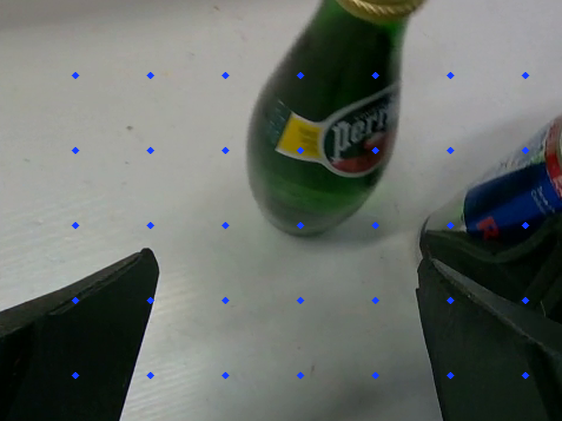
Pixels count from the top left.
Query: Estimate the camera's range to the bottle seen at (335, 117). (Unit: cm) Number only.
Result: 15.5
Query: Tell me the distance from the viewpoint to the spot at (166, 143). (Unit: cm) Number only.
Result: 28.6
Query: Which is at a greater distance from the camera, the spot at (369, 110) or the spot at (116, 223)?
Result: spot at (116, 223)
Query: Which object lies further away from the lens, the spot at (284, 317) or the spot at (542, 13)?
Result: spot at (542, 13)
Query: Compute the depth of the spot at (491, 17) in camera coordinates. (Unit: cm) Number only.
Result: 33.4
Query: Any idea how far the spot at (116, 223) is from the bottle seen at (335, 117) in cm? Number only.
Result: 16.5
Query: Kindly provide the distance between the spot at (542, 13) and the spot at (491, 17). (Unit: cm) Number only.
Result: 4.3
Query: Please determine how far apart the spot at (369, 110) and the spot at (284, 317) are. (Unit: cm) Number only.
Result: 14.6
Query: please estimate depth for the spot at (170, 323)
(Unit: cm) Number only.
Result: 25.5
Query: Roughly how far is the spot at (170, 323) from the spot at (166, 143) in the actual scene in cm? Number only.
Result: 10.8
